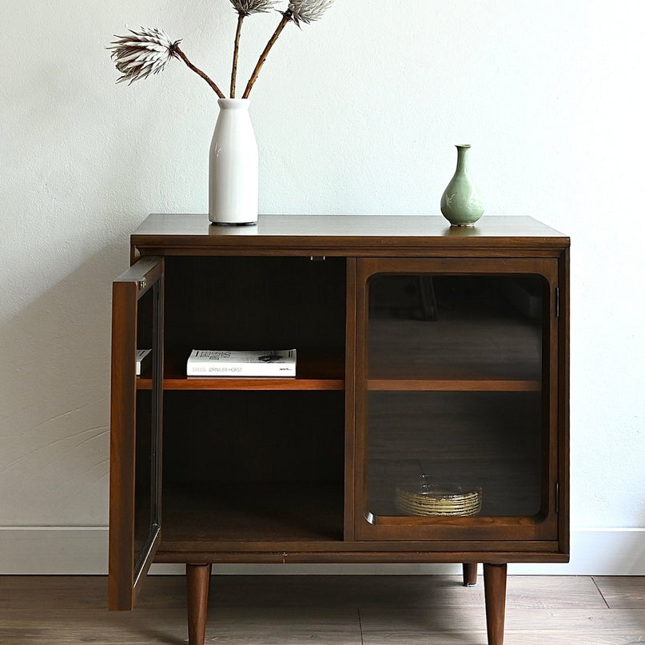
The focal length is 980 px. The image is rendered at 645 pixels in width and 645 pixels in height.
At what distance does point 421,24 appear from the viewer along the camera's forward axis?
2.00 meters

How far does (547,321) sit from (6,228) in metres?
1.12

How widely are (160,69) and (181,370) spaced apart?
60cm

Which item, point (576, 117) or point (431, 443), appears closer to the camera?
point (431, 443)

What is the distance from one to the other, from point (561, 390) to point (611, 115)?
675mm

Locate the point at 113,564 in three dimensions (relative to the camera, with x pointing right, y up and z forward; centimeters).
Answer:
(-30, -35, 139)

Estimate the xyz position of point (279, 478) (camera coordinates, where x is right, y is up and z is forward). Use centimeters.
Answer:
(-9, -32, 202)

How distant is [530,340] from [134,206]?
0.87 m

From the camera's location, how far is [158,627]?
6.06ft

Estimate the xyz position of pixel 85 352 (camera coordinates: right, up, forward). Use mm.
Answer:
(-502, -63, 2076)

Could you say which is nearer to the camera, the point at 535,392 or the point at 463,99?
the point at 535,392

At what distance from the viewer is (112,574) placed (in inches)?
54.8

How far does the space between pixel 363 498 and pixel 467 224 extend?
53 centimetres

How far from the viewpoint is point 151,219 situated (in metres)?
1.89

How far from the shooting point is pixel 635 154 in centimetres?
203

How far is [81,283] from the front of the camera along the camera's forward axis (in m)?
2.06

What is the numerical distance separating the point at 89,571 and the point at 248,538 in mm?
550

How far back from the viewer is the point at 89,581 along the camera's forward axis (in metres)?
2.08

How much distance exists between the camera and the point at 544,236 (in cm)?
165

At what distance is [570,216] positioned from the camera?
205 cm

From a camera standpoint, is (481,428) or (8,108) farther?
(8,108)
